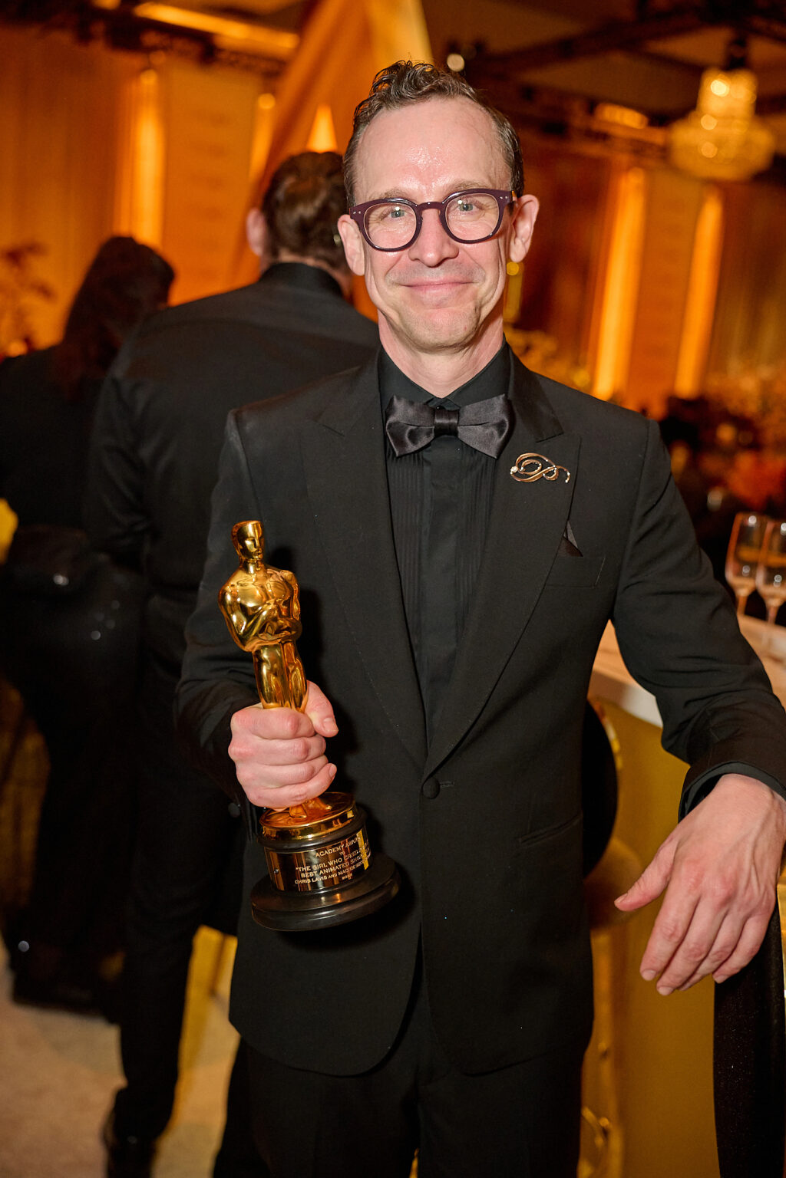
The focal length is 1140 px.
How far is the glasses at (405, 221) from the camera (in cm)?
107.0
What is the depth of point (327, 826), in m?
0.929
